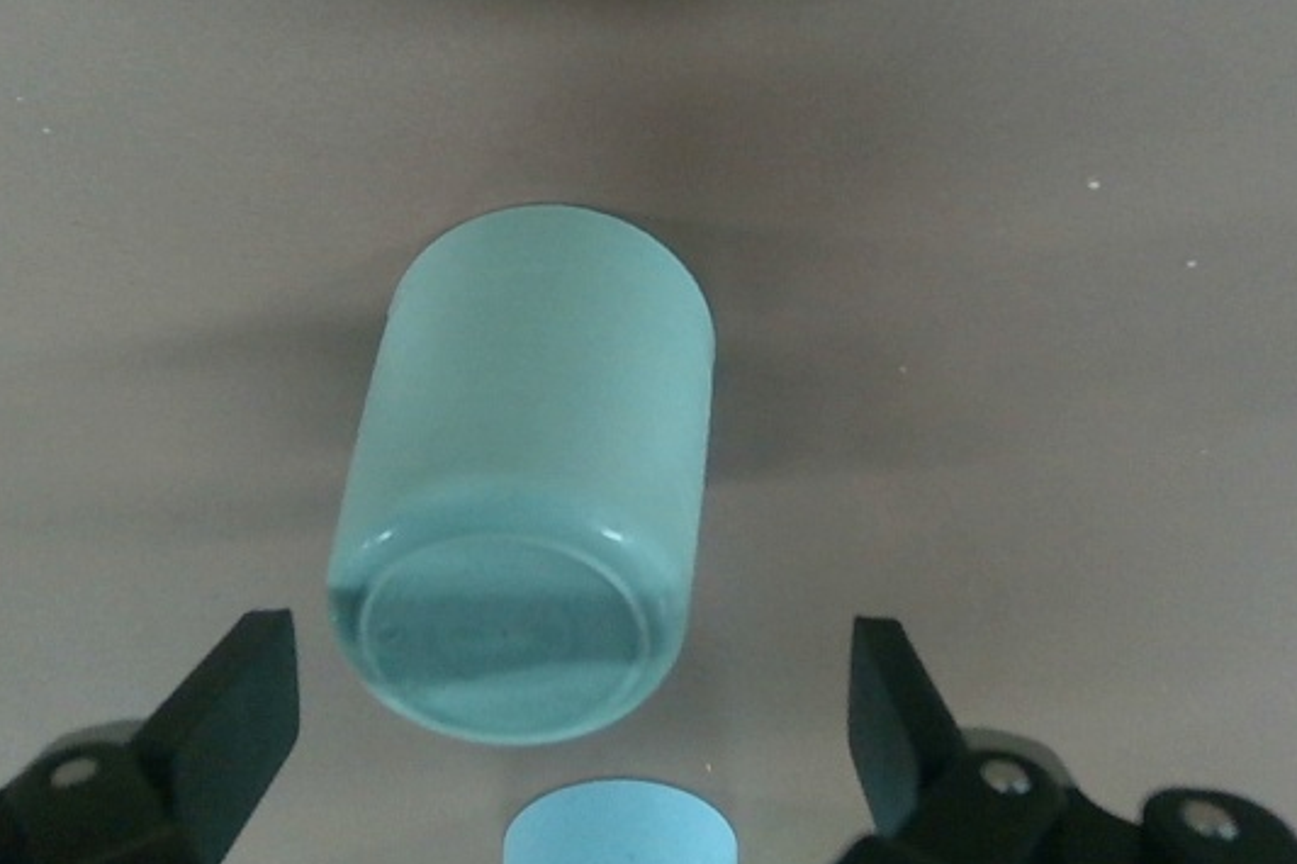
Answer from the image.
**Is the light blue cup near column 519, row 524's width under 10 centimeters? Write 1 for yes and 0 for no.**
1

**What's the overall length of the light blue cup near column 519, row 524 in cm? Roughly is fine.**
approximately 10 centimeters

